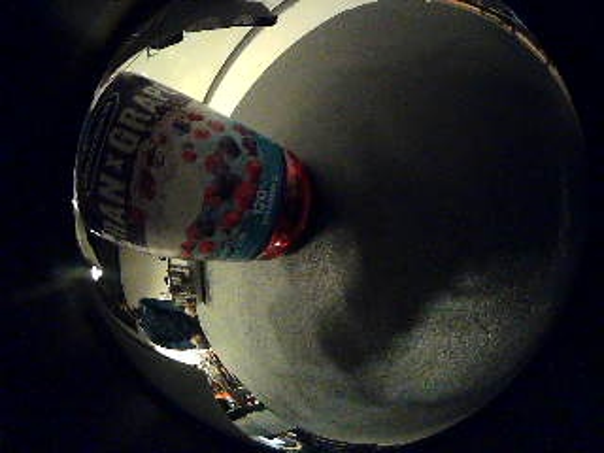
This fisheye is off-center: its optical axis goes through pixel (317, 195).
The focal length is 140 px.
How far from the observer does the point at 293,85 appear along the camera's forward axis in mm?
153

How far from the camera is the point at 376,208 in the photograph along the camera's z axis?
2.21 inches

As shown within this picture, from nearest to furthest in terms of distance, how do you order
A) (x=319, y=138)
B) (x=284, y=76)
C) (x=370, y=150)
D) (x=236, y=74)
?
(x=370, y=150)
(x=319, y=138)
(x=284, y=76)
(x=236, y=74)

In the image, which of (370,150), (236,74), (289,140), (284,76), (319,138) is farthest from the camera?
(236,74)

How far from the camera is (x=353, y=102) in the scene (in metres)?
0.082

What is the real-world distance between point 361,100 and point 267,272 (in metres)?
0.128

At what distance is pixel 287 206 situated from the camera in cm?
6.2

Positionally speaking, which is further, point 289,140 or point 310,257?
point 289,140

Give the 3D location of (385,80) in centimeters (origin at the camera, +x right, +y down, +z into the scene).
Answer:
(3.6, -6.7, 7.2)

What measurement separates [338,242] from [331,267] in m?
0.012

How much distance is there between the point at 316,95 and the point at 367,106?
60mm

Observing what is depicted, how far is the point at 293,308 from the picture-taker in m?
0.065

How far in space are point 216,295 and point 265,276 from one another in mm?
164

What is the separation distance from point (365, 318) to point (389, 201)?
0.161 feet

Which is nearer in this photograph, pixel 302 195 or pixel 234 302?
pixel 302 195

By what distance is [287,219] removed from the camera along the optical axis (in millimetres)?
63

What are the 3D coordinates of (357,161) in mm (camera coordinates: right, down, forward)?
(14, -13, 68)

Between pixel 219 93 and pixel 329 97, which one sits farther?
pixel 219 93

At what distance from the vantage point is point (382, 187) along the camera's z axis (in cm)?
5.7

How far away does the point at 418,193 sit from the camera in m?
0.048

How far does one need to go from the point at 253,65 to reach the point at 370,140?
0.597 metres

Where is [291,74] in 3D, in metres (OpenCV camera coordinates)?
(-0.056, -0.172, 0.178)

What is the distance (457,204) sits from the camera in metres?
0.038
